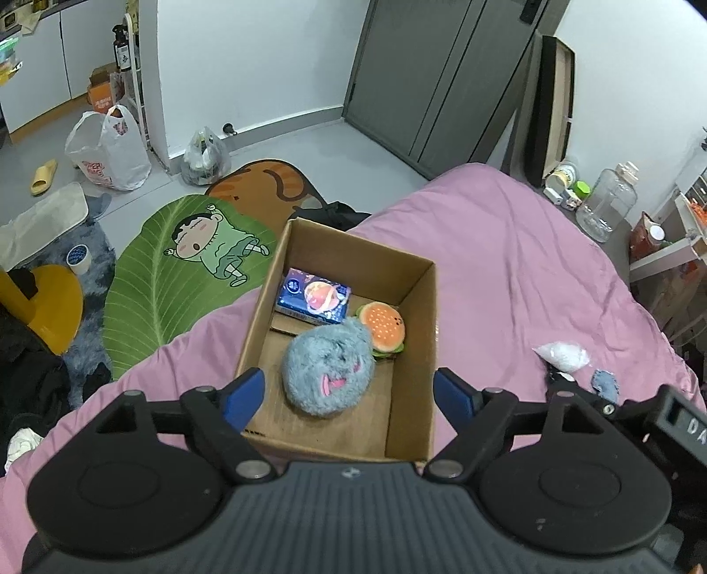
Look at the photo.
What is the distance between the tape roll located at (78, 258) and the burger plush located at (382, 326), measured point to point?

Approx. 94.9 cm.

In three-dimensional space, how far apart are the green leaf rug located at (176, 274) and the fluffy grey plush located at (327, 366)?

Approx. 74.4 cm.

Depth comparison between the green leaf rug located at (176, 274) and the fluffy grey plush located at (327, 366): which is farther?

The green leaf rug.

how far is the cardboard box located at (418, 353) from the orange cat rug located at (264, 186) in real life

Approx. 98.9 cm.

Range to the pink bed located at (507, 274)?

Approx. 45.5 cm.

